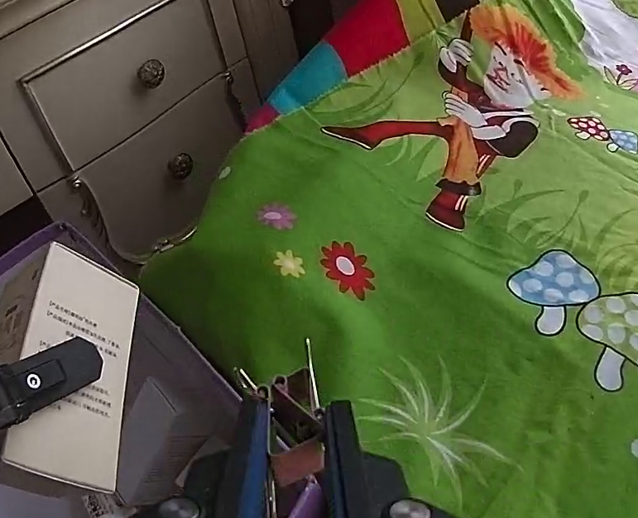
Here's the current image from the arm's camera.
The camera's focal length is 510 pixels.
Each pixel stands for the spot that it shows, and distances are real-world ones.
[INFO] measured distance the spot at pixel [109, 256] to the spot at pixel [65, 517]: 28 cm.
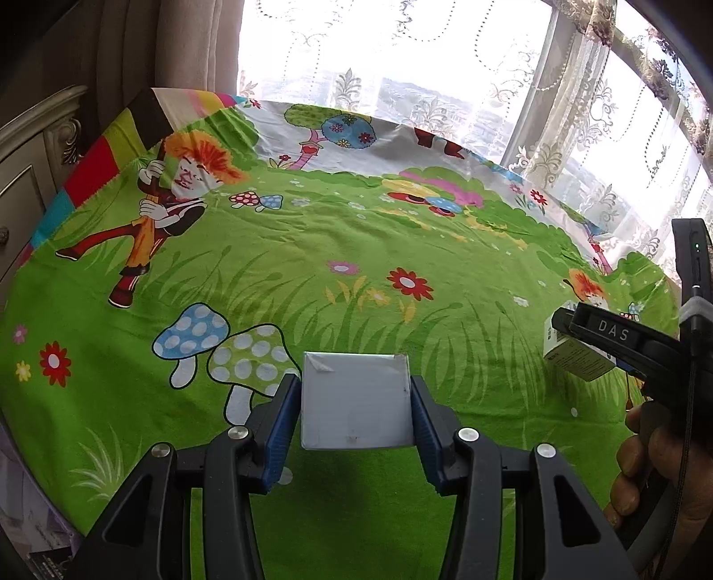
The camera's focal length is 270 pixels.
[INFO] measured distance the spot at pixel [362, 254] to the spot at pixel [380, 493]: 19 cm.
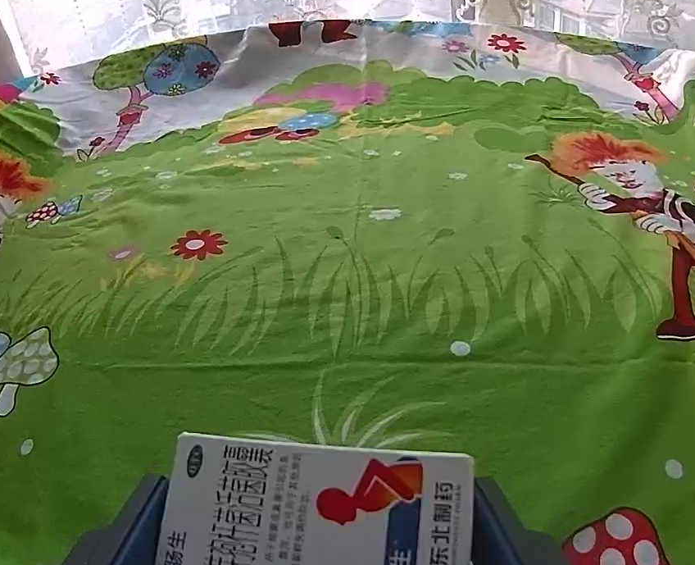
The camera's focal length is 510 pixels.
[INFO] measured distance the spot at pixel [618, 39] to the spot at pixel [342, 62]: 37 cm.
